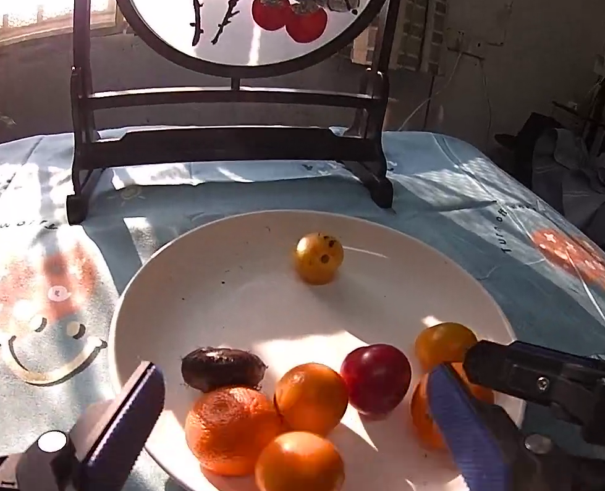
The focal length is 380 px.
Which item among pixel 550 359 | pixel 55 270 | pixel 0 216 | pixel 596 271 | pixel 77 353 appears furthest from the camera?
pixel 596 271

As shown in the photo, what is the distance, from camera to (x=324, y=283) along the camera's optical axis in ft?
0.959

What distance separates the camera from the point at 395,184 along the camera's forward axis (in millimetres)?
474

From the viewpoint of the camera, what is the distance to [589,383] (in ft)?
0.306

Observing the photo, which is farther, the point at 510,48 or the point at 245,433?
the point at 510,48

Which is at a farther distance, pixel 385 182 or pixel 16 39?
pixel 16 39

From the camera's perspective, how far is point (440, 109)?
114.4cm

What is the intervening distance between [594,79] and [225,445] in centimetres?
177.5

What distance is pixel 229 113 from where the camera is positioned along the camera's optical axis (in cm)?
94.8

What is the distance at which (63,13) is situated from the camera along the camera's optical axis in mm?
705

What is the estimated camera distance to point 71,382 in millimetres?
188

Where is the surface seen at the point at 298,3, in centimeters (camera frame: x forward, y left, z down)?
(34.1, 0.3, -25.5)

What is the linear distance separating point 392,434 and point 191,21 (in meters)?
0.414

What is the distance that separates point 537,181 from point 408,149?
635mm

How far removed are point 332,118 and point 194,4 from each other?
78.7 centimetres

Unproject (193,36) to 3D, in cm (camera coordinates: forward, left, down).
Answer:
(35.3, 11.5, -22.6)

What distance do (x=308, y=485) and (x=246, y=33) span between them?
15.70 inches

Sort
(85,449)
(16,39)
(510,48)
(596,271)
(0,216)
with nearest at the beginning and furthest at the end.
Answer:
1. (85,449)
2. (0,216)
3. (596,271)
4. (16,39)
5. (510,48)

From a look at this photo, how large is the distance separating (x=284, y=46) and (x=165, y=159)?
18.1cm

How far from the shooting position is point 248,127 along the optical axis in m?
0.420

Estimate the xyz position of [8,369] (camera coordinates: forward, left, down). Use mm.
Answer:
(178, 186, 77)

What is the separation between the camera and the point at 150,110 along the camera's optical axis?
0.881 meters

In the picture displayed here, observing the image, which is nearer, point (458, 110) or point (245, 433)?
point (245, 433)
